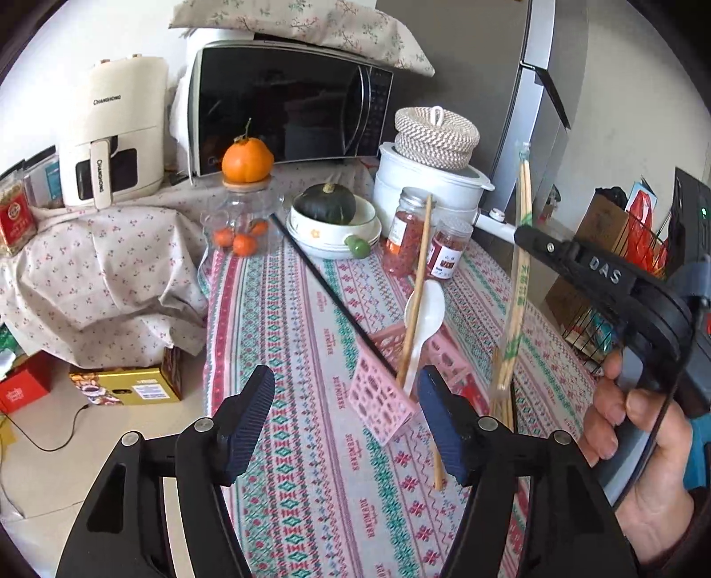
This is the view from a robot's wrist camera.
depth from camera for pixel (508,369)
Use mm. 188 mm.
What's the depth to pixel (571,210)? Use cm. 198.8 cm.
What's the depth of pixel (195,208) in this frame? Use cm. 44.4 cm.
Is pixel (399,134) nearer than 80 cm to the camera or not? Yes.
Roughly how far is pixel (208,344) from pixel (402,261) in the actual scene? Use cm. 32.5 cm.
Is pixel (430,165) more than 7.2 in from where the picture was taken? Yes.
